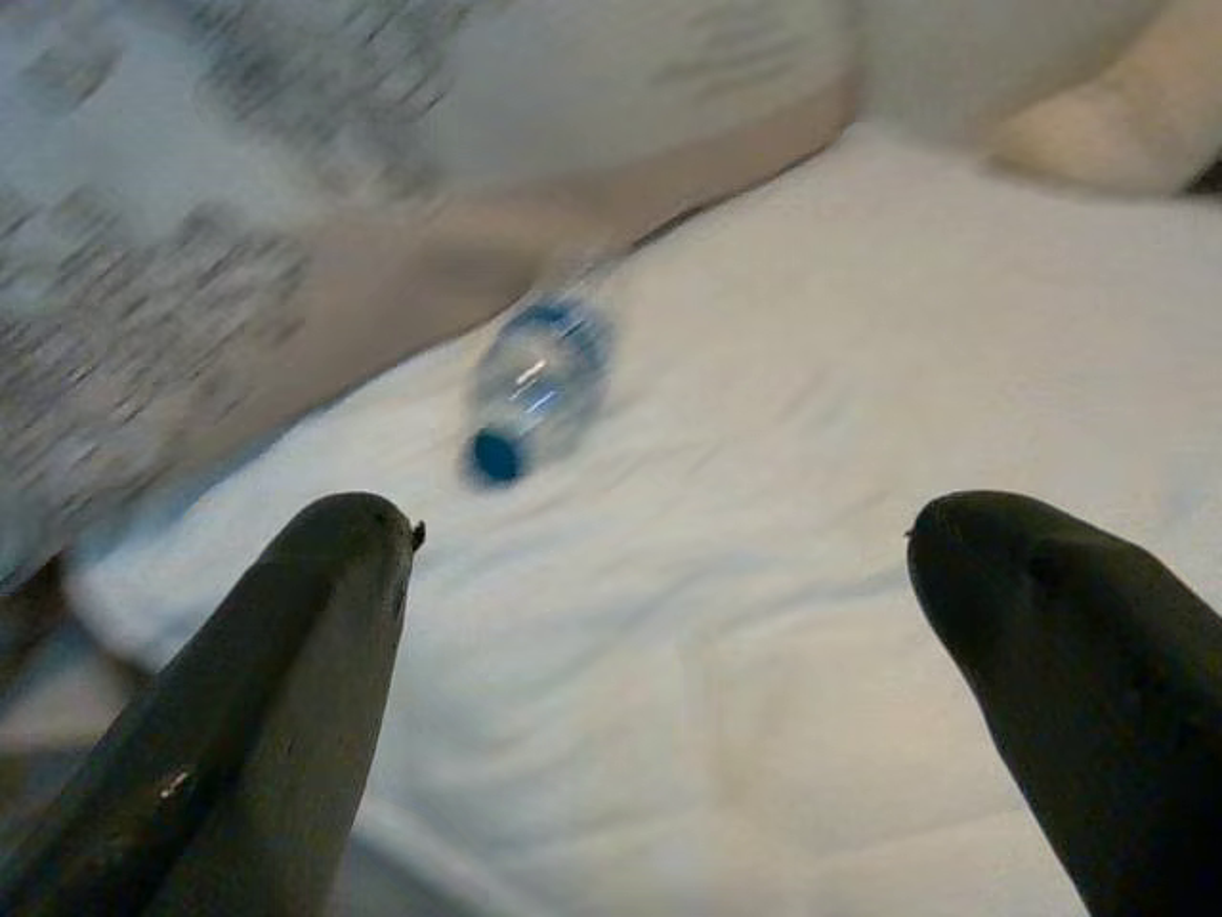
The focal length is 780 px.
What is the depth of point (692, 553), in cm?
36.0
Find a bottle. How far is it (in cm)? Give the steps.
Position in the image: (537, 388)
Edge pixels: (473, 380), (598, 405)
Size in pixels = sqrt((598 - 473)^2 + (405 - 380)^2) = 127 px
Actual size ≈ 7.3 cm
Depth = focal length * actual size / size in pixels = 780 * 7.3 / 127 = 44.8 cm
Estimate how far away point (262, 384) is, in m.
0.388
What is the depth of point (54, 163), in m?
0.320
